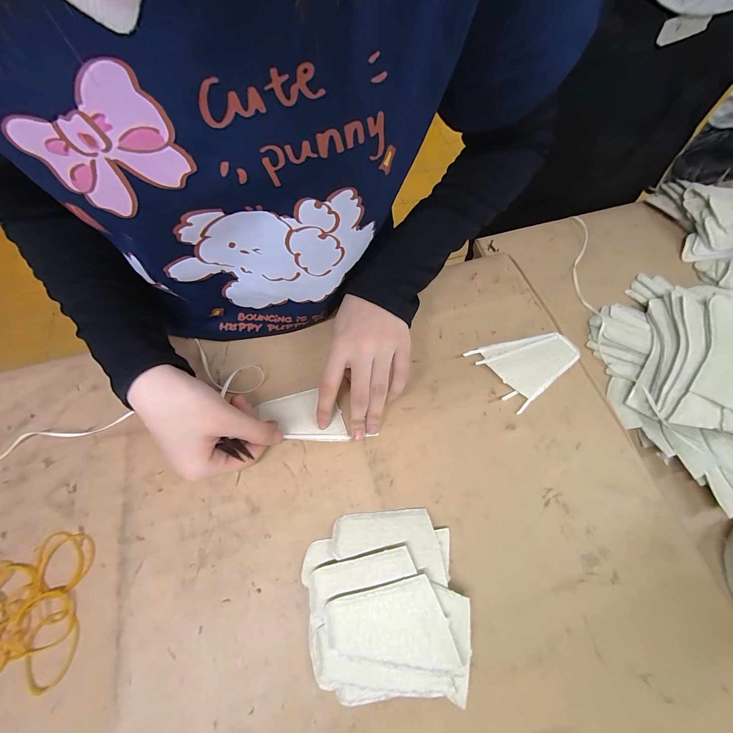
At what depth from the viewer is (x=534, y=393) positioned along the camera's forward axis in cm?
30.6

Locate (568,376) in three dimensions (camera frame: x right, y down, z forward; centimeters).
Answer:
(21.0, 1.0, 32.4)

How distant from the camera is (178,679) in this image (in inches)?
8.87

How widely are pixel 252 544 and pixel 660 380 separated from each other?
429mm

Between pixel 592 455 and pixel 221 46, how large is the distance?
391 millimetres

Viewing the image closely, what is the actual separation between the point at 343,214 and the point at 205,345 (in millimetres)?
213

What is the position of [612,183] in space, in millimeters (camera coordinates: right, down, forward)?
(349, -260, 442)

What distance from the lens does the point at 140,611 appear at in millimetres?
242

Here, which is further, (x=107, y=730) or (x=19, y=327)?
(x=19, y=327)

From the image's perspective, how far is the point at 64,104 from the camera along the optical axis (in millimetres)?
146

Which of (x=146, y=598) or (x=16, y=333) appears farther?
(x=16, y=333)

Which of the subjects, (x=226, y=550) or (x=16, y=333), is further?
(x=16, y=333)

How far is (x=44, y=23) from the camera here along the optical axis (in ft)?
0.435

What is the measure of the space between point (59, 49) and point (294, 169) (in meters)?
0.108

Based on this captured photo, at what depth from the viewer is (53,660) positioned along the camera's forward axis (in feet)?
0.751

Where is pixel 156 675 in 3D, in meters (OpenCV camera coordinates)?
(-0.153, 0.224, 0.226)

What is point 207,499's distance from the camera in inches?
10.83

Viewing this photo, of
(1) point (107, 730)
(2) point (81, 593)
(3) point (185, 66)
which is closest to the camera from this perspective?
(3) point (185, 66)

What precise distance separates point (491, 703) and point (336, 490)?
0.589ft

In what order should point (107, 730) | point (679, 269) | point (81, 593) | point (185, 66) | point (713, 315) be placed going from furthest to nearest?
point (679, 269) → point (713, 315) → point (81, 593) → point (107, 730) → point (185, 66)

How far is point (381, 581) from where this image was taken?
230mm

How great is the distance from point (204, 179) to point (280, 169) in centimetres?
4.4

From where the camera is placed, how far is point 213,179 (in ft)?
0.603
